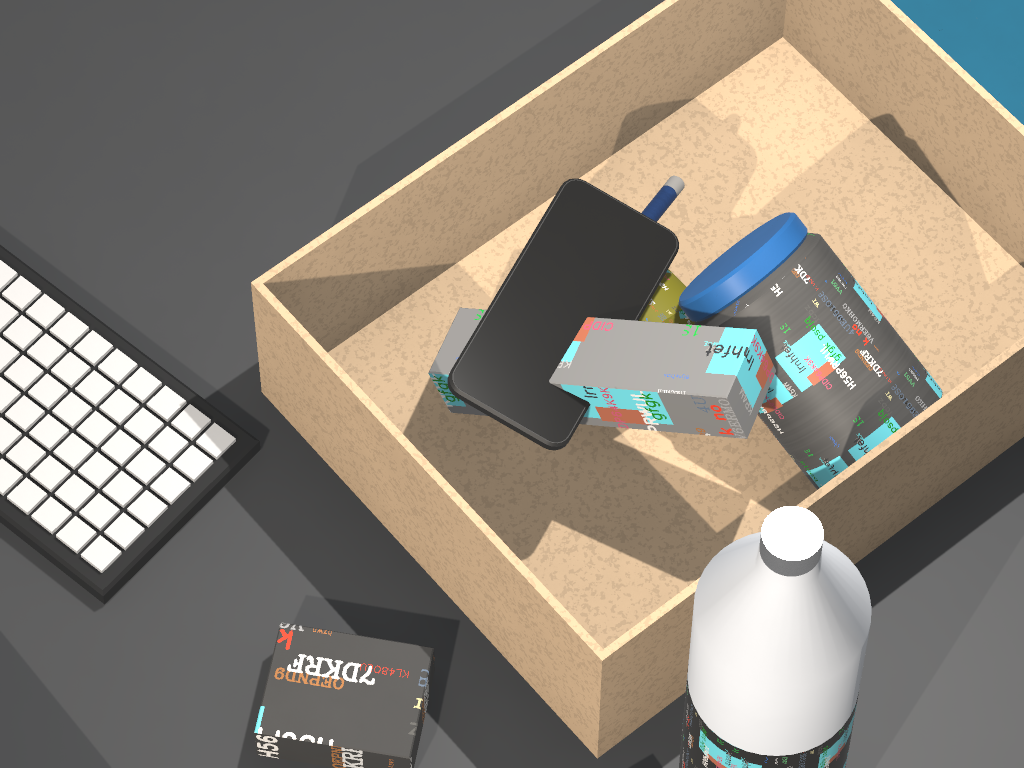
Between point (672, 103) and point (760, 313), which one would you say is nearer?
point (760, 313)

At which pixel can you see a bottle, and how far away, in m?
[775,651], 1.981 m

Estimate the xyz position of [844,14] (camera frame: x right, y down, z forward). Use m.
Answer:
(0.195, -0.216, 2.385)

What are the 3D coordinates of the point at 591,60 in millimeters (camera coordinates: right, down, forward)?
(45, -184, 2318)

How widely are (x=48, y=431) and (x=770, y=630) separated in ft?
1.713

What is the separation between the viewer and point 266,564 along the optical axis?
90.11 inches

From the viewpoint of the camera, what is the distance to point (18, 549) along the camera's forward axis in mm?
2293

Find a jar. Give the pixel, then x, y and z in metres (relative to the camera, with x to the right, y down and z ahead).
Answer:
[814, 346], at (0.166, -0.021, 2.229)

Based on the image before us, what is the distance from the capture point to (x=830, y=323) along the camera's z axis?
87.86 inches

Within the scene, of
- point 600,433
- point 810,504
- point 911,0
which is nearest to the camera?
point 810,504

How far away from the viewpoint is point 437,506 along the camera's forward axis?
7.222 feet

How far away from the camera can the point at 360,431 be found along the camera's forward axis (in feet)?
7.335

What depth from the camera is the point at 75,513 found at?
228.9 centimetres

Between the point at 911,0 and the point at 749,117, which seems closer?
the point at 749,117

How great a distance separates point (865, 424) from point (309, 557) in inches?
12.67

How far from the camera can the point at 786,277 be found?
7.303 feet

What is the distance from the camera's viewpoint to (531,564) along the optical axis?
228.6 cm

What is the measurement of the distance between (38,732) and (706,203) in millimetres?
509

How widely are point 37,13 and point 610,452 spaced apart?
462 mm
